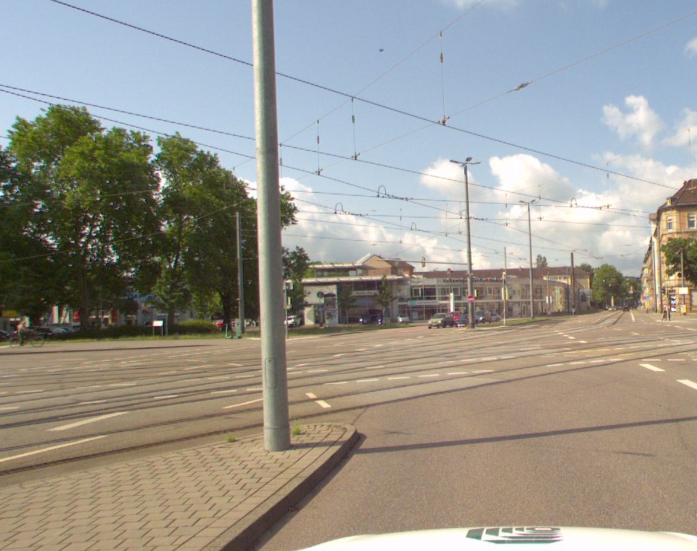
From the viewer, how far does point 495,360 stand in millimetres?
17236

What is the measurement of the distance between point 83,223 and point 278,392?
48024 mm

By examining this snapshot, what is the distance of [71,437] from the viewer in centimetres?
895

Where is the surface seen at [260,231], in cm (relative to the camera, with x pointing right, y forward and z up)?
(-912, 7361, 499)

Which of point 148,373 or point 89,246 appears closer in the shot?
point 148,373

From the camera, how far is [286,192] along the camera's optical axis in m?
7.07

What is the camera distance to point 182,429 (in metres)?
8.79

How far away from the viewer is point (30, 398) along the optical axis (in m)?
14.3

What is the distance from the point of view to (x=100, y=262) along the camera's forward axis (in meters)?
66.0

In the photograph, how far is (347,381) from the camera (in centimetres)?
1366

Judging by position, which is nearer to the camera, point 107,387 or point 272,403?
point 272,403

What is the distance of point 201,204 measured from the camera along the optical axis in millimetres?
60037

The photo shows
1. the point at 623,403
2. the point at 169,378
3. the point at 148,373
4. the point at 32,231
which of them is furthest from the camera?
the point at 32,231

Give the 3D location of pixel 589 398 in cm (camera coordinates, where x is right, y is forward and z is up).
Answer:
(413, 915, -210)

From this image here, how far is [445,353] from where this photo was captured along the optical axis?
21430 mm

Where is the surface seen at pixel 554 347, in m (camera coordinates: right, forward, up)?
(8.18, 21.49, -2.81)

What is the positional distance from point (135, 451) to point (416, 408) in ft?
12.4

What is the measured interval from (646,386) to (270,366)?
12576mm

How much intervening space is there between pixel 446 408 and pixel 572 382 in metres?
3.67

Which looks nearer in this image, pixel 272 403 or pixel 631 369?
pixel 272 403

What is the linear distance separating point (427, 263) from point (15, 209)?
34.6 metres

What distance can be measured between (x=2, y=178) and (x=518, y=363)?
5447 cm

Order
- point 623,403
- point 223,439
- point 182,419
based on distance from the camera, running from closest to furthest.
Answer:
point 223,439, point 623,403, point 182,419
